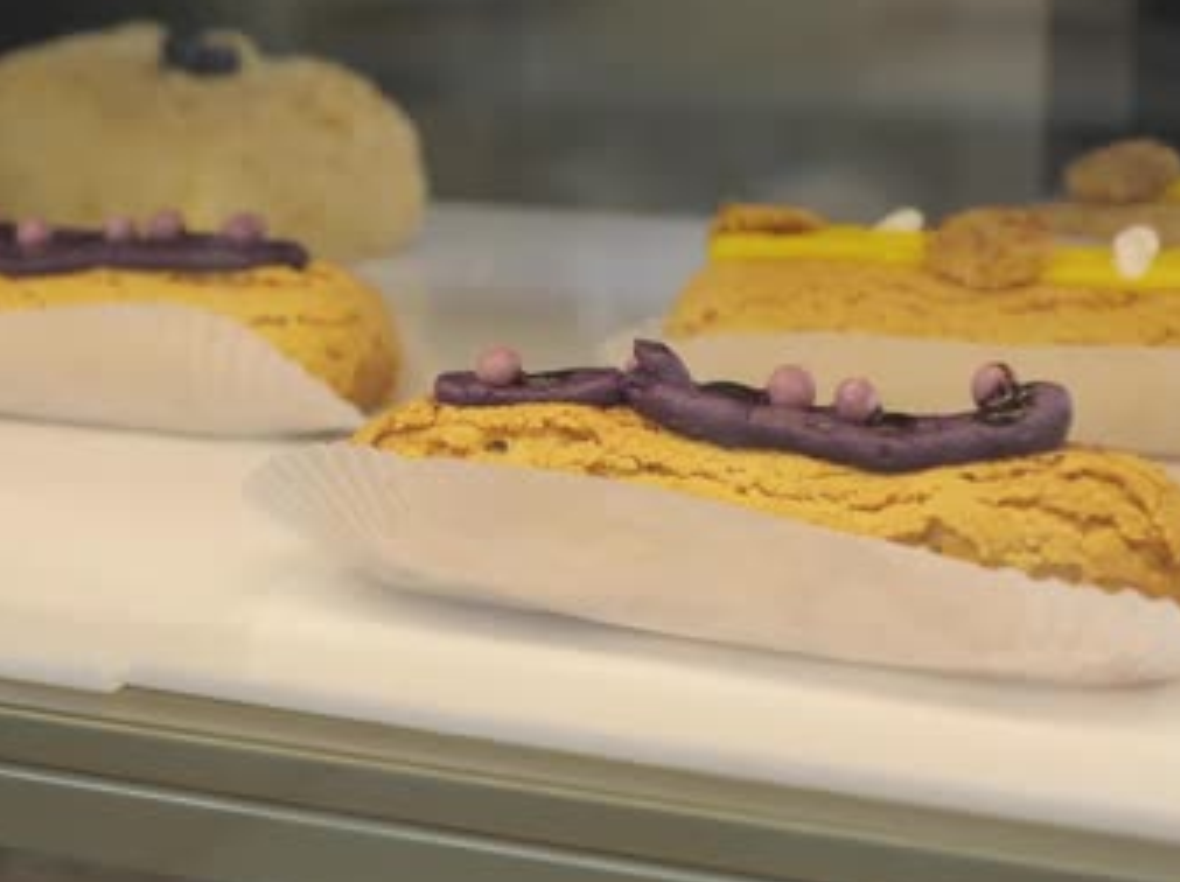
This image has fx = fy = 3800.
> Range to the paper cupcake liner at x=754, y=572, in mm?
529 millimeters
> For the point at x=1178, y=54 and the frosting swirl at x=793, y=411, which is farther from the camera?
The point at x=1178, y=54
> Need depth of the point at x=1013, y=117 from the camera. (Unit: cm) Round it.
81 centimeters
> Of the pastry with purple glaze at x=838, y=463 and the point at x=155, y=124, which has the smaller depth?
The pastry with purple glaze at x=838, y=463
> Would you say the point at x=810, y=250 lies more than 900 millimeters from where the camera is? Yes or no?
No
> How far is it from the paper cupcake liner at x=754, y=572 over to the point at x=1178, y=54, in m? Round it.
0.30 meters
